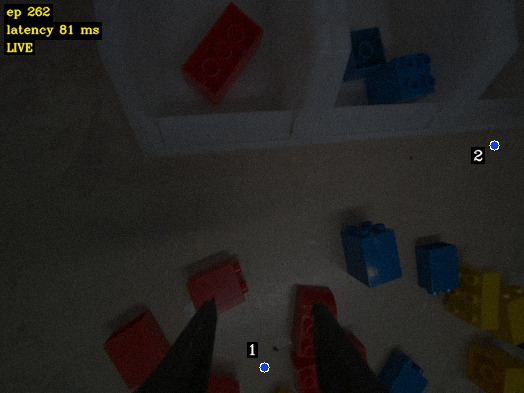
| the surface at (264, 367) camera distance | 20cm. |
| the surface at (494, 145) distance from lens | 23cm. |
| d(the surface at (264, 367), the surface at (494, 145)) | 32cm. |
